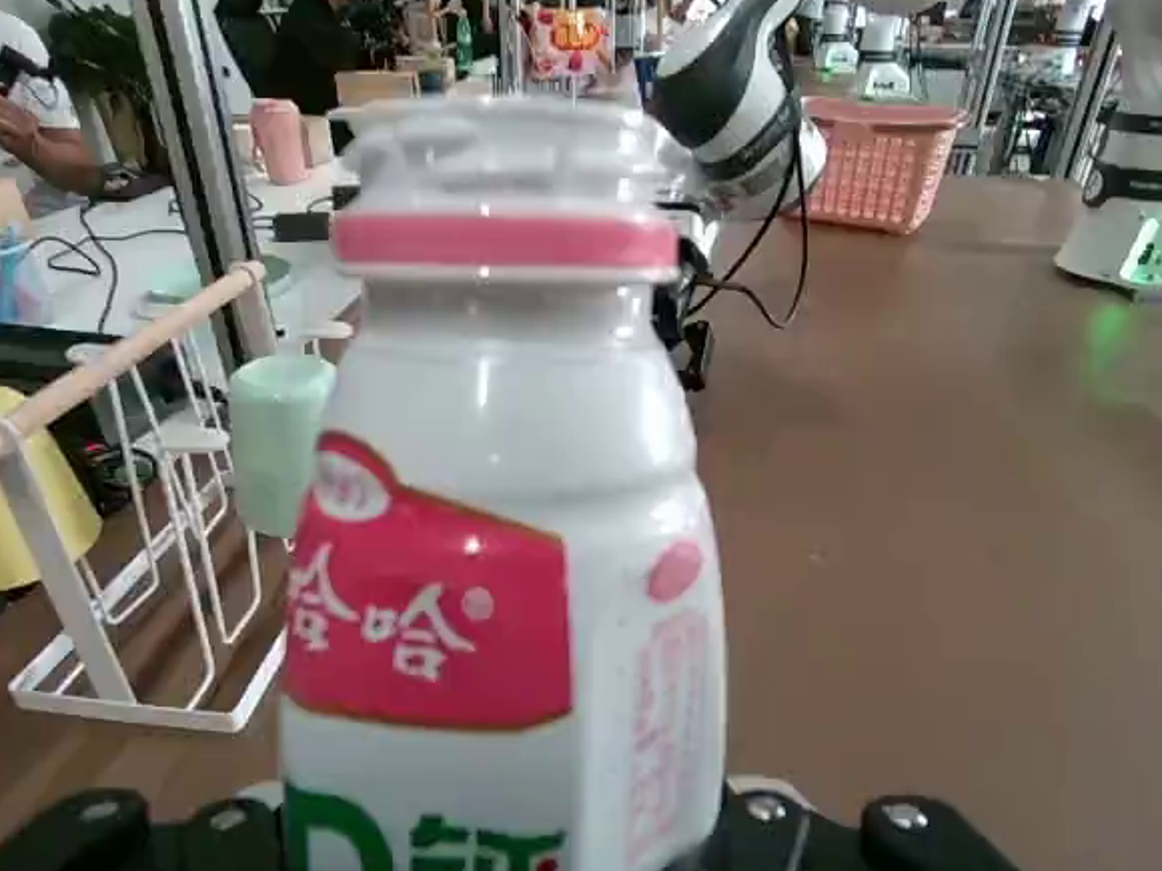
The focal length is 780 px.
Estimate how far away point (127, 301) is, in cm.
98.4
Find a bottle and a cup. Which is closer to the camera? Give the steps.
Bottle: pixel (501, 681), depth ≈ 8.0 cm
Cup: pixel (279, 391), depth ≈ 39.6 cm
Comparison: 8.0 < 39.6
Closer to the camera: bottle
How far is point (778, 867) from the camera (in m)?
0.097
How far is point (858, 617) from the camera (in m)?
0.491
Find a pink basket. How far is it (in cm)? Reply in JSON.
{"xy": [890, 147], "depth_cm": 119.0}
